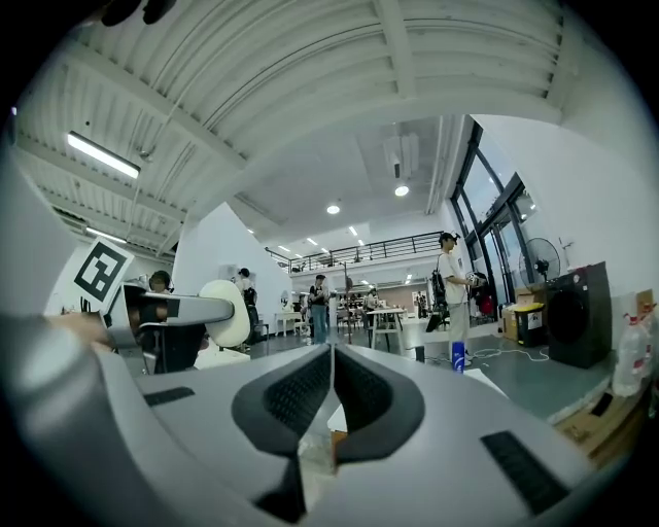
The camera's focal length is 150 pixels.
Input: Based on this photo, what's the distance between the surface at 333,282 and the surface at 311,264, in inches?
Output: about 74.5 in
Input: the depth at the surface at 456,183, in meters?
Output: about 4.080 m
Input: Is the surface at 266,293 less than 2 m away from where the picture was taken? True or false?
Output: false
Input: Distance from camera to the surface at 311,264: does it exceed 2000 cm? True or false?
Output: false
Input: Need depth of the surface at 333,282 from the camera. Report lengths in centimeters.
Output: about 701.4 cm
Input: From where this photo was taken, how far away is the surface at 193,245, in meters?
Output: about 2.227 m
